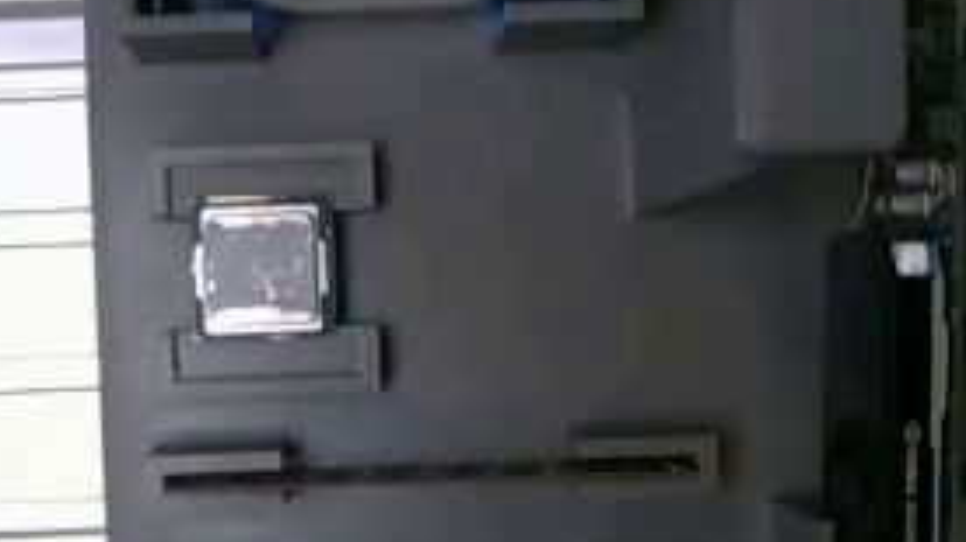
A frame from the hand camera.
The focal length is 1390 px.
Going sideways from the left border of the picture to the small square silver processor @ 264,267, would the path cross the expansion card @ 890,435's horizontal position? no
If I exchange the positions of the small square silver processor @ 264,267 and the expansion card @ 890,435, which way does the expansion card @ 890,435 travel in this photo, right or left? left
